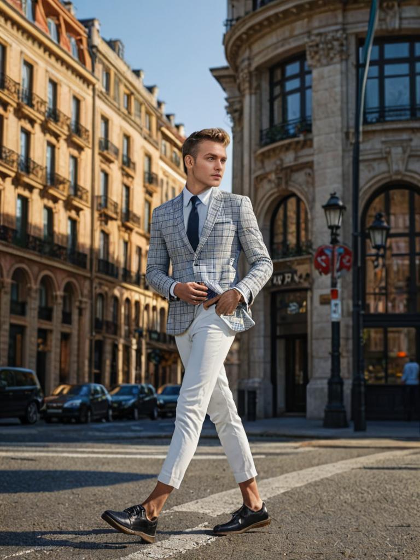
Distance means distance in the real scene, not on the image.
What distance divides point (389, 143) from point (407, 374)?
6.88m

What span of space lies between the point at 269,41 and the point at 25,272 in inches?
659

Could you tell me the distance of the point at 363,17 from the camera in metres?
26.1

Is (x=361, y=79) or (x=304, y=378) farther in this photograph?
(x=304, y=378)

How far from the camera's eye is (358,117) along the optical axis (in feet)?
65.4

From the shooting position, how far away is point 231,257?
15.5ft

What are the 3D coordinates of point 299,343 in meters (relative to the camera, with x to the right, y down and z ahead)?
(2.85, 2.01, 27.56)

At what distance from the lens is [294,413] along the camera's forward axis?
27.2 metres

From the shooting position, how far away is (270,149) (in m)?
27.6

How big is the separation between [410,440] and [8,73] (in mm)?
29307

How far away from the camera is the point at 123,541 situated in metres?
4.36

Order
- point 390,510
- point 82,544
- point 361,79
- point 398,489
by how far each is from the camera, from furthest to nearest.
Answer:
1. point 361,79
2. point 398,489
3. point 390,510
4. point 82,544

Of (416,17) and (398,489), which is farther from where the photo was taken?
(416,17)

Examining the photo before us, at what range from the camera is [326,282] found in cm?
2548

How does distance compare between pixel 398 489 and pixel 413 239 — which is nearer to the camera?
pixel 398 489

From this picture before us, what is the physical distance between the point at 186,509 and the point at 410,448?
8.38 metres

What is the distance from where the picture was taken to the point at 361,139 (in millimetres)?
25781

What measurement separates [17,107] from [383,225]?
927 inches

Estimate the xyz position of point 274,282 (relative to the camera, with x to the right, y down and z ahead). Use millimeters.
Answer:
(2035, 77, 27156)

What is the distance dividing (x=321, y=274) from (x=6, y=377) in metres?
9.61

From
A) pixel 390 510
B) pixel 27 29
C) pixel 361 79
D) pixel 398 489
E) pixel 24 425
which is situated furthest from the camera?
pixel 27 29

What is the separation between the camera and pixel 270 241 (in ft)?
92.2

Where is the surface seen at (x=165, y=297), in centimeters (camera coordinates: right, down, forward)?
(-24, 9, 468)
